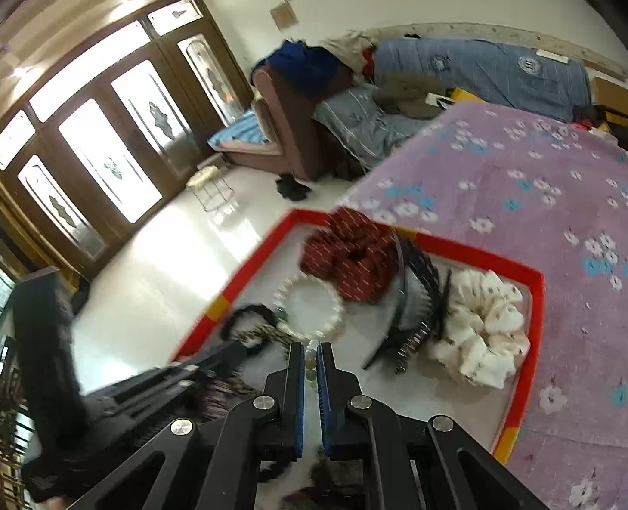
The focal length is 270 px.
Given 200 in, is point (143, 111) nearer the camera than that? yes
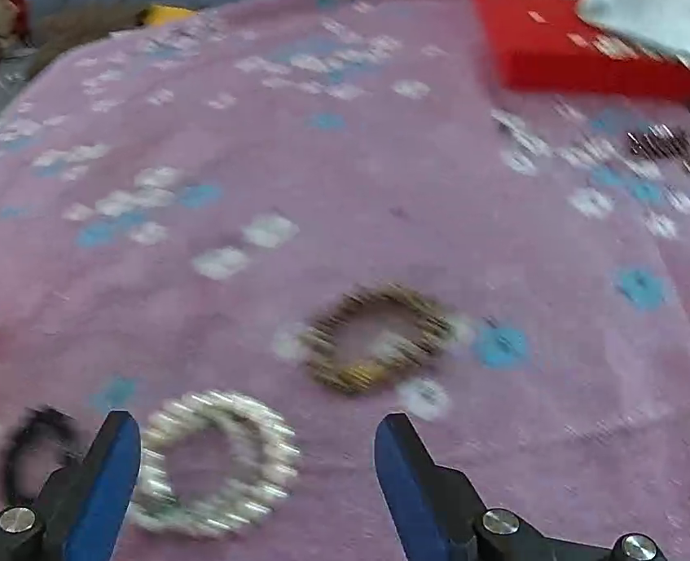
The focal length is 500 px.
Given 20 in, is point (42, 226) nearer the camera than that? yes
